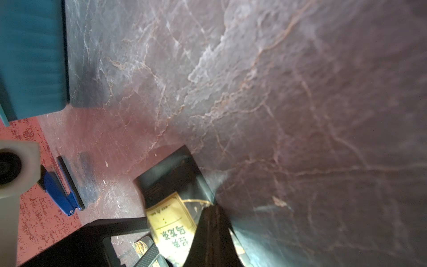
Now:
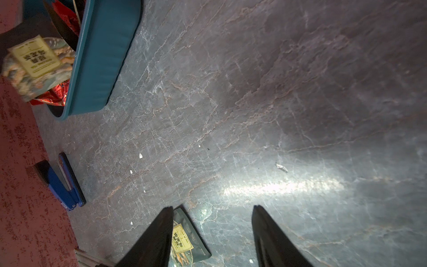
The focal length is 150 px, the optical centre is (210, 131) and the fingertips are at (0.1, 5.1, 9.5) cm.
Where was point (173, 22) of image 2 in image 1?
out of view
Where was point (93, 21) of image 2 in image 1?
out of view
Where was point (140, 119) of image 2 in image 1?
[95, 117]
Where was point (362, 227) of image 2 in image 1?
out of view
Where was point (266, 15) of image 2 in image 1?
out of view
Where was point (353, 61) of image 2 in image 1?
out of view
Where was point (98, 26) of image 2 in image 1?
out of view
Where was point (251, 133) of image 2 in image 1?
[221, 134]
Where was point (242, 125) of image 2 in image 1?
[204, 119]
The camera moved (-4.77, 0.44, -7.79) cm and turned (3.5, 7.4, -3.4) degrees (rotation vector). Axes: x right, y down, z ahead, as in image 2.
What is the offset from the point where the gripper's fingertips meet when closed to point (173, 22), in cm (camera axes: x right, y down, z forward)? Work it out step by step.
Same point in image 1: out of view, so can't triangulate
Estimated depth ≈ 18.0 cm
Right of the camera ≈ -4.5 cm
Down from the camera ≈ -12.2 cm
Offset = (right, down, depth) - fingertips = (-4.5, -12.2, 18.0) - (0.1, 5.1, 9.5) = (-4.6, -17.3, 8.5) cm
Would the fingertips close on that exact spot? no
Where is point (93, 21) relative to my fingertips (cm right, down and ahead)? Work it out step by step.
Same point in image 1: out of view, so can't triangulate
Estimated depth ≈ 15.8 cm
Right of the camera ≈ -12.4 cm
Down from the camera ≈ -10.8 cm
Offset = (right, down, depth) - fingertips = (-12.4, -10.8, 15.8) - (0.1, 5.1, 9.5) = (-12.5, -15.9, 6.3) cm
Would the fingertips close on that exact spot? no
